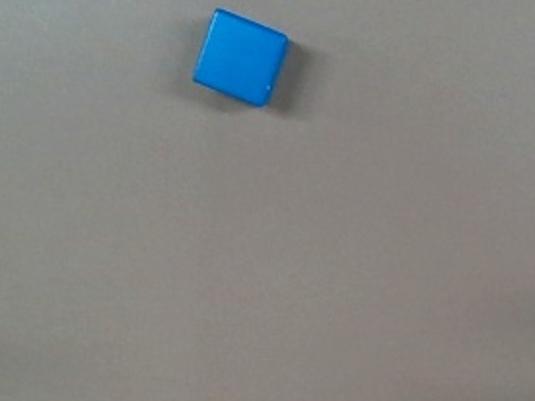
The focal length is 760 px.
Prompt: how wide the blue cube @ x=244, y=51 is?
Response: Something like 5.0 cm.

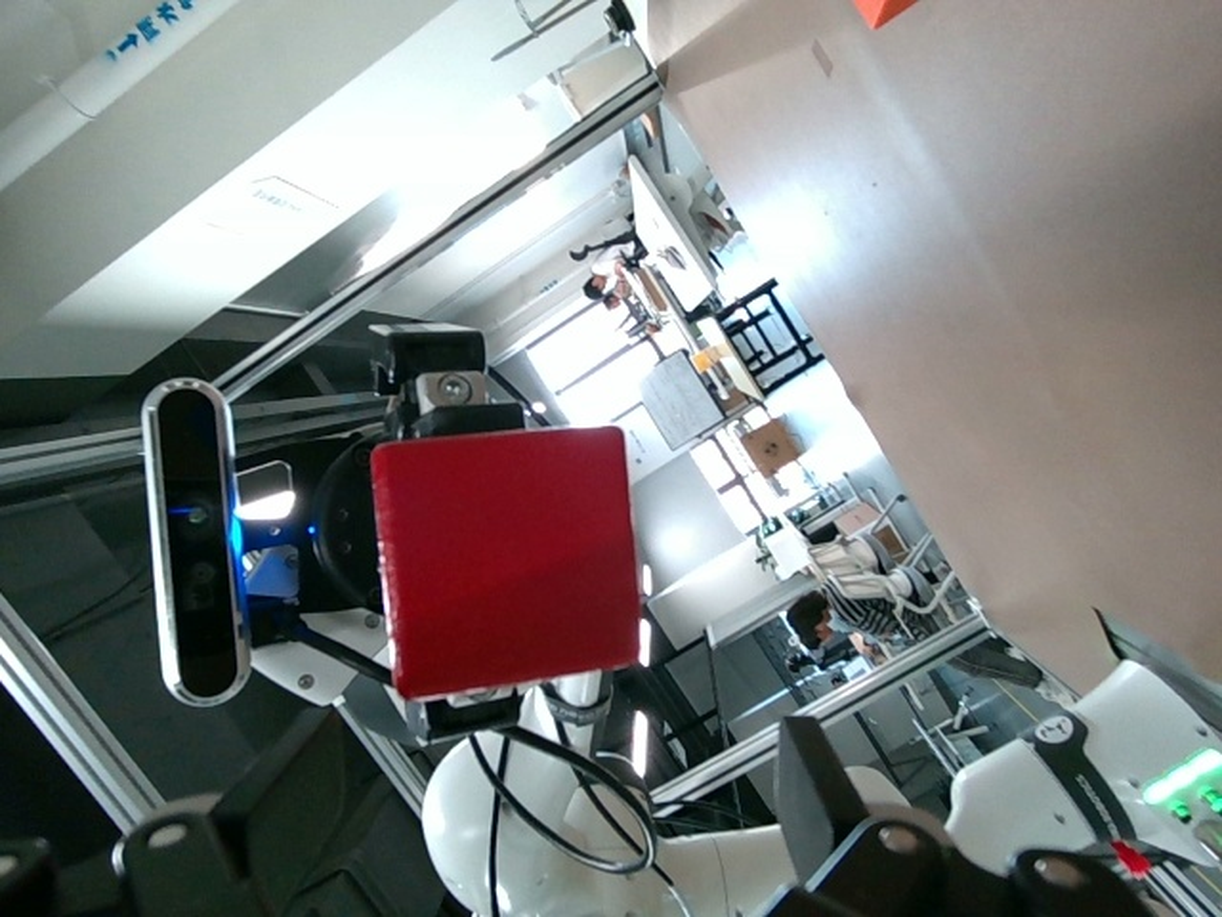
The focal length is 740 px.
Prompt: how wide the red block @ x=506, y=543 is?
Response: Something like 6.5 cm.

